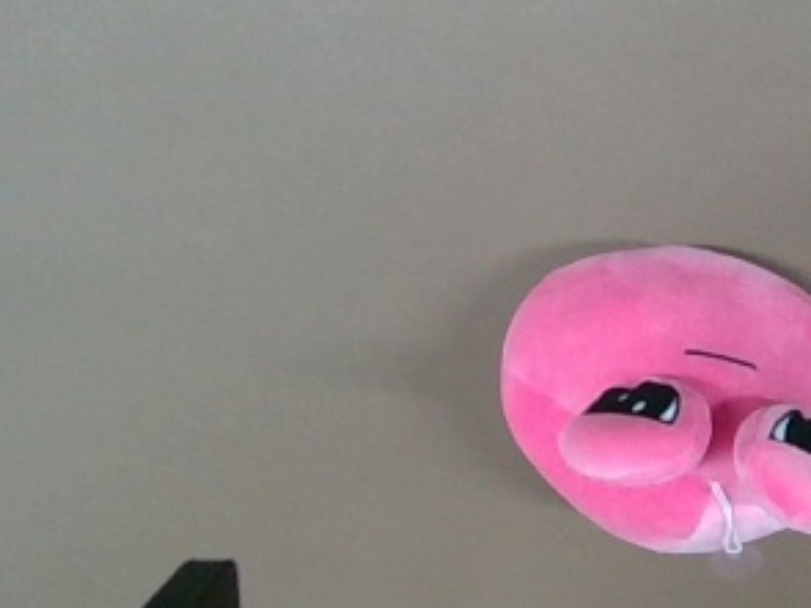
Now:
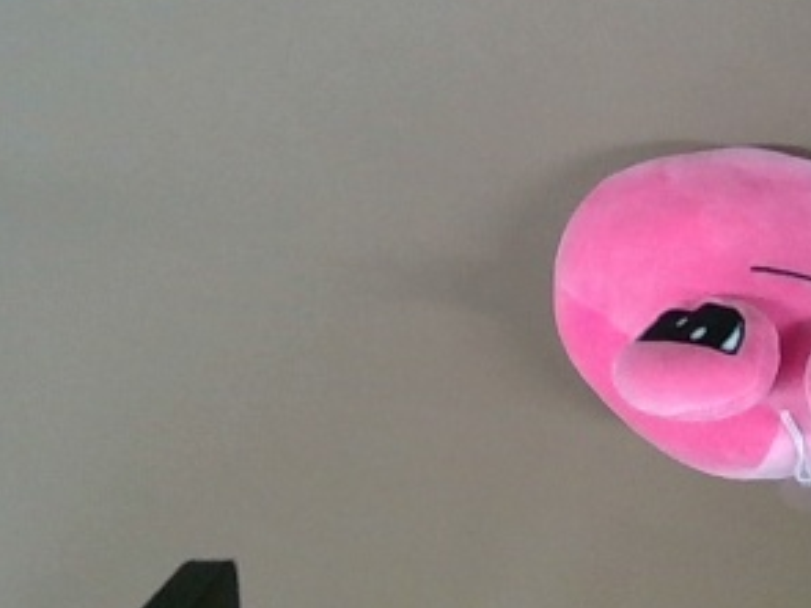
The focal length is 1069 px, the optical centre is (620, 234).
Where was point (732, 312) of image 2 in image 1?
[668, 388]
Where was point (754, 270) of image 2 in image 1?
[688, 353]
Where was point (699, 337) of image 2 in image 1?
[639, 409]
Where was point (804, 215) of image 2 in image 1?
[732, 305]
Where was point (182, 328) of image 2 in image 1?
[135, 413]
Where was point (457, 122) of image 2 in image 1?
[413, 219]
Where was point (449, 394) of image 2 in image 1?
[394, 478]
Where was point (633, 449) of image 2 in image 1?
[570, 532]
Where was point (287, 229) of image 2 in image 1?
[245, 317]
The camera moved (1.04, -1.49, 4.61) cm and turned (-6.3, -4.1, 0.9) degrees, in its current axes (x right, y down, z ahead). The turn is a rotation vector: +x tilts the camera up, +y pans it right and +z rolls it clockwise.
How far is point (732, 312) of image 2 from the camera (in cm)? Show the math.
In image 1: (668, 388)
Lens distortion: small
Corrected for the turn = (668, 388) rotated by (6.3, 4.1, -0.9) degrees = (746, 269)
Disparity in y = 269 - 312 = -43 px
Pixels from centre = 269 - 234 = 35 px
Depth = (focal length * move down - pixels from centre * move ahead) / disparity = (1069 * (-1.49) - 35 * 4.61) / (-43) = (-1592.81 - 161.35) / (-43) = -1754.16 / (-43) = 40.8 cm
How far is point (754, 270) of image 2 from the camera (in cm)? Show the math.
In image 1: (688, 353)
Lens distortion: small
Corrected for the turn = (688, 353) rotated by (6.3, 4.1, -0.9) degrees = (766, 234)
Disparity in y = 234 - 270 = -36 px
Pixels from centre = 234 - 234 = 0 px
Depth = (focal length * move down - pixels from centre * move ahead) / disparity = (1069 * (-1.49) - 0 * 4.61) / (-36) = (-1592.81 - 0) / (-36) = -1592.81 / (-36) = 44.2 cm
